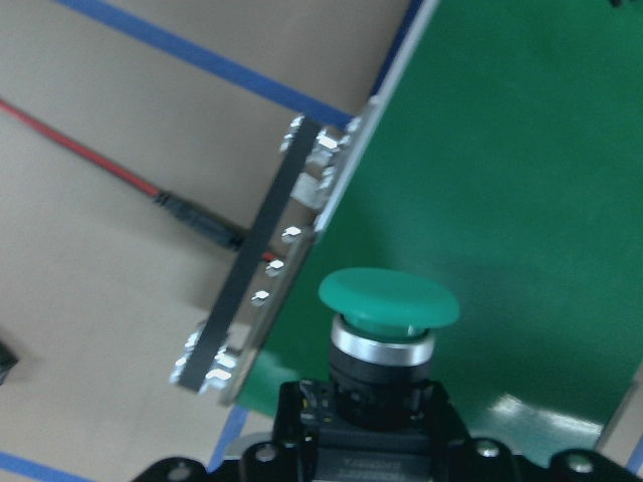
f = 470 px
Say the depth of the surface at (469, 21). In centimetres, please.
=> It's about 17.5 cm away.
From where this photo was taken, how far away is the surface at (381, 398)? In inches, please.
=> Depth: 4.9 in.
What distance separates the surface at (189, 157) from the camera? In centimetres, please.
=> That's 24.3 cm.
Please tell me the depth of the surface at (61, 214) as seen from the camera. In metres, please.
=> Around 0.242 m.
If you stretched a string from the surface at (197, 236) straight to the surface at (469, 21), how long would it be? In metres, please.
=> ~0.164 m
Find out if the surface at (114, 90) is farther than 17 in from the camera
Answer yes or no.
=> No
